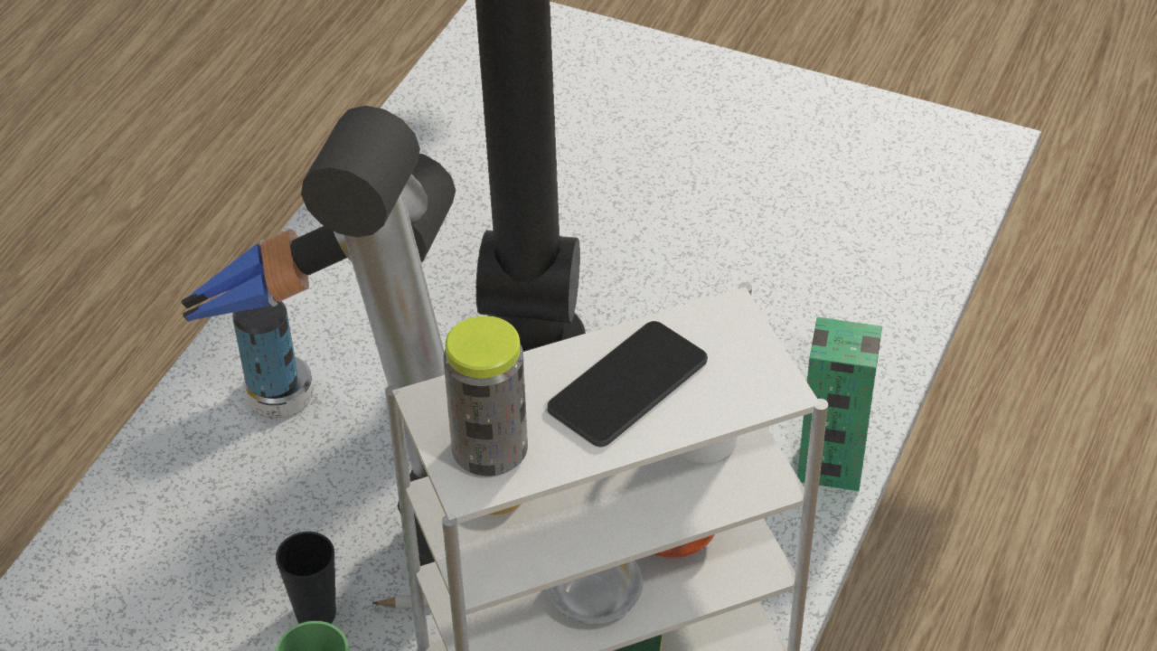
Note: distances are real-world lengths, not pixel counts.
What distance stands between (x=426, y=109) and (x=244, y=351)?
2.067ft

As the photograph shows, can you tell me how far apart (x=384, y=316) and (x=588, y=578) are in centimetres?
35.8

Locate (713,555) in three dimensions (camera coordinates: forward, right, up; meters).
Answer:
(2.144, 0.146, -0.249)

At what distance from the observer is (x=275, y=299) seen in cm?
214.4

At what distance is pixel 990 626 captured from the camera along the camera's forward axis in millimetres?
3089

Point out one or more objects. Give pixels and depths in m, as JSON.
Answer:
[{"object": "phone", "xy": [626, 383], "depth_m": 1.923}, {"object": "can", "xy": [266, 349], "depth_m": 2.405}]

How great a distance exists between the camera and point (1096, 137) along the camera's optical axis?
3.891 metres

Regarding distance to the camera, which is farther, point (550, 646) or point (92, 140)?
point (92, 140)

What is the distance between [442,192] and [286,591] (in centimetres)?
49.0

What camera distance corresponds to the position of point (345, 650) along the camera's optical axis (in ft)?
6.927

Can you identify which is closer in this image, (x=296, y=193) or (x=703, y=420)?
(x=703, y=420)

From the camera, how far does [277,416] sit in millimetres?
2487

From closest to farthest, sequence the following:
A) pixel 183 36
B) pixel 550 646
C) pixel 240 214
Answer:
pixel 550 646
pixel 240 214
pixel 183 36

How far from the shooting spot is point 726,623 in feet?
7.399

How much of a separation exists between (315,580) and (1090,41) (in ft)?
8.203

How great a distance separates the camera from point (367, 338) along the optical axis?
2588 millimetres

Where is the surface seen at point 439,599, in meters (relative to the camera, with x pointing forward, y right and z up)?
(2.109, -0.148, -0.291)

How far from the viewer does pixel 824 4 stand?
4202 mm
